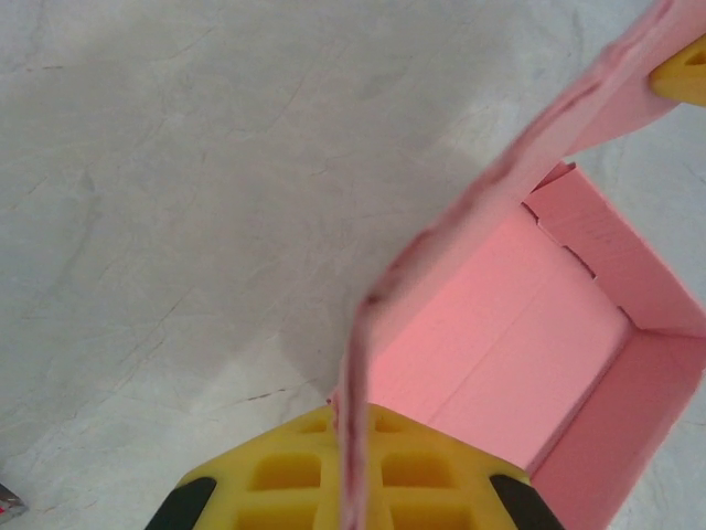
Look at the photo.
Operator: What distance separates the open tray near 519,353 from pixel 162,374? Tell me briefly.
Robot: Straight line: 0.175 metres.
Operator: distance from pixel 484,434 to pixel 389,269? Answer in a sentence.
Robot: I'd say 0.093 metres.
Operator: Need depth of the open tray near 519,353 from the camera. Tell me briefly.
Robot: Roughly 0.224 metres from the viewpoint.
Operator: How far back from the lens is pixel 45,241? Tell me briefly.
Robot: About 0.202 metres from the camera.
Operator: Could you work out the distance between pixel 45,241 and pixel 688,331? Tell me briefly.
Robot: Around 0.322 metres, point to point.
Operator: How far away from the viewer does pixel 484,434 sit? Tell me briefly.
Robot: Estimated at 0.210 metres.
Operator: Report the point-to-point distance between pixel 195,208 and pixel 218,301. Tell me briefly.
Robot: Estimated: 0.051 metres.
